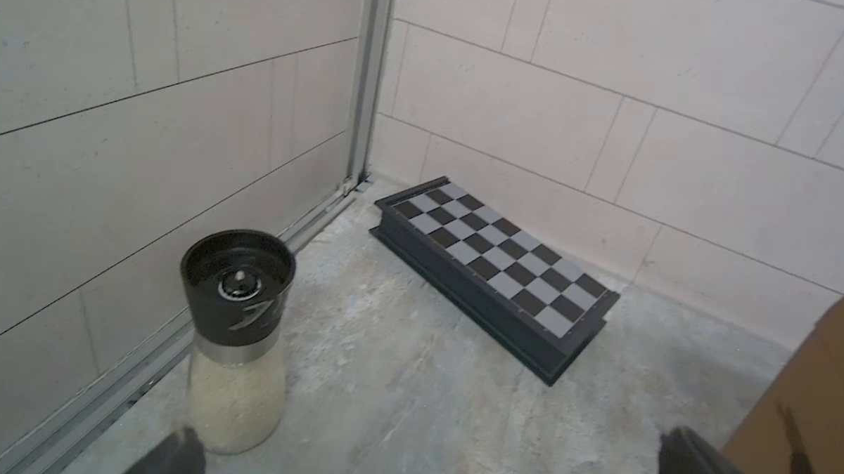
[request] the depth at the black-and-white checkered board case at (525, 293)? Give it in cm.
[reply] 45.8cm
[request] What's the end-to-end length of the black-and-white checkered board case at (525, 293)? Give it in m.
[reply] 0.248m
